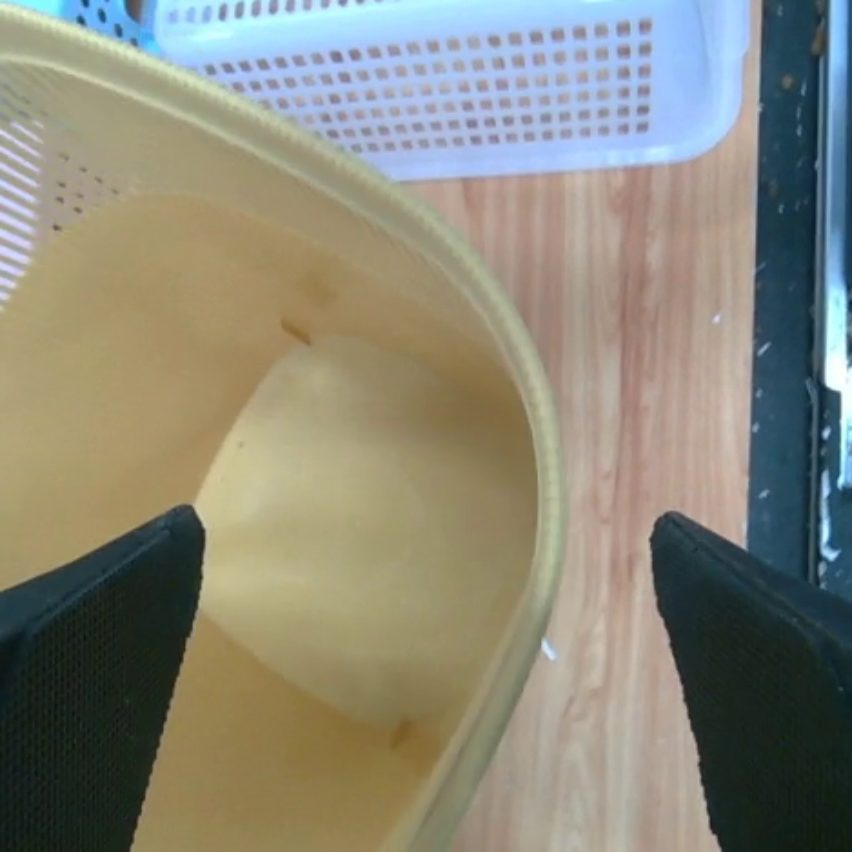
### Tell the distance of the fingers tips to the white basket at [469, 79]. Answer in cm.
33.2

